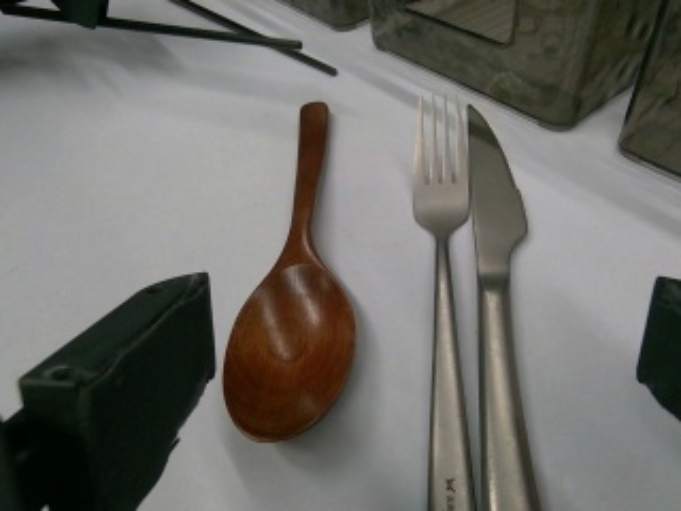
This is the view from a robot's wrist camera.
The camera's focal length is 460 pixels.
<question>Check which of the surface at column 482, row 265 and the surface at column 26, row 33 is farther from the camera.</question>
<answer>the surface at column 26, row 33</answer>
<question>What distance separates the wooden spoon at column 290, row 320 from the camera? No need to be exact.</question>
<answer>roughly 15 centimetres</answer>
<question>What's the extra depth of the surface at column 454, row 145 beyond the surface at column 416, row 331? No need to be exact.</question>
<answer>roughly 6 centimetres</answer>
